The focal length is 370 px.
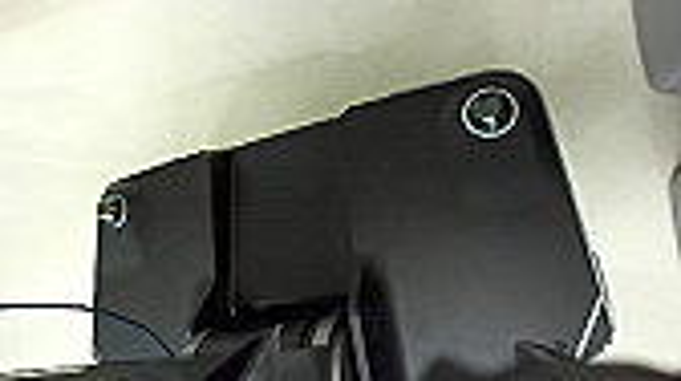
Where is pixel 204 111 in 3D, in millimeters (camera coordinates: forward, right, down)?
(847, -312, -182)

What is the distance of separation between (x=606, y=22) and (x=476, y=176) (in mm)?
447

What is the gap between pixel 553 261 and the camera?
355 millimetres

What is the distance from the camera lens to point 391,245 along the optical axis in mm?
399

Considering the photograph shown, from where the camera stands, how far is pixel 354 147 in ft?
1.42

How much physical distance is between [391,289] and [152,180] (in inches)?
15.31

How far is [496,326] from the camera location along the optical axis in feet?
1.19

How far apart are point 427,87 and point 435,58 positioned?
31.7cm

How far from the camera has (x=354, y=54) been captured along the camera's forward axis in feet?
2.44

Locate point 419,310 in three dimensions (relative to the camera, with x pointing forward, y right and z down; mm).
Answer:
(380, 83, 125)

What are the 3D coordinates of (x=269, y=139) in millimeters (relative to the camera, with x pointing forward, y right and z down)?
(544, -104, -75)

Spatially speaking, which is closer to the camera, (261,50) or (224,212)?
(224,212)

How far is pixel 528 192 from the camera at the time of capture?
0.37 metres

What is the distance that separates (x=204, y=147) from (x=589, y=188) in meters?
0.76

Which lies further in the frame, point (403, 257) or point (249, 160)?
point (249, 160)

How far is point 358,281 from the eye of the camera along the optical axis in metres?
0.39

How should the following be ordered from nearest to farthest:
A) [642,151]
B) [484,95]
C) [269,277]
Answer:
1. [484,95]
2. [269,277]
3. [642,151]

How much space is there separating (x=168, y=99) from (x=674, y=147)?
990 millimetres

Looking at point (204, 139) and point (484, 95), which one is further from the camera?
point (204, 139)

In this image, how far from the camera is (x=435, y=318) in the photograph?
37.5 cm

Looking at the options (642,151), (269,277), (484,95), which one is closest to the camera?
(484,95)

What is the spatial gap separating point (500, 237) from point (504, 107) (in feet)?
0.44

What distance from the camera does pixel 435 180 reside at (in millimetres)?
398
